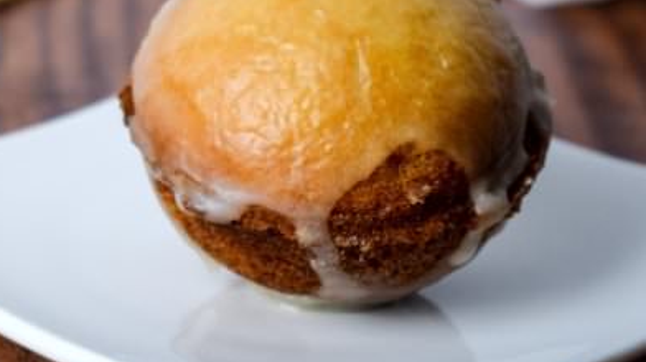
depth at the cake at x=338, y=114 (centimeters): 36
